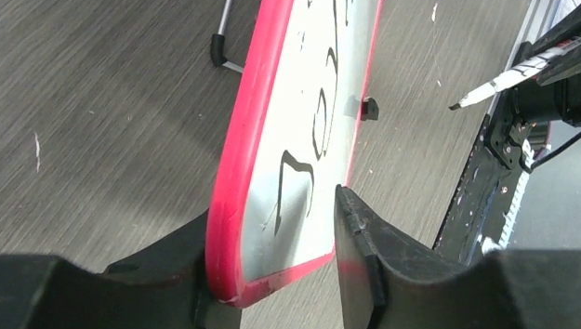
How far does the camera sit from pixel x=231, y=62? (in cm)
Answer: The estimated depth of pixel x=231, y=62 from the camera is 33.5 cm.
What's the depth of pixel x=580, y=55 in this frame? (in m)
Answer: From where the picture was taken, pixel x=580, y=55 is about 0.216 m away.
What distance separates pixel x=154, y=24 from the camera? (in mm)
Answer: In camera coordinates, pixel x=154, y=24 has a depth of 304 mm.
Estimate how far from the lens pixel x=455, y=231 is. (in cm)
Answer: From where the picture was taken, pixel x=455, y=231 is about 48.9 cm away.
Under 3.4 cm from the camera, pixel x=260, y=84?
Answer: no
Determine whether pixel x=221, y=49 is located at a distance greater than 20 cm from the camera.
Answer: yes
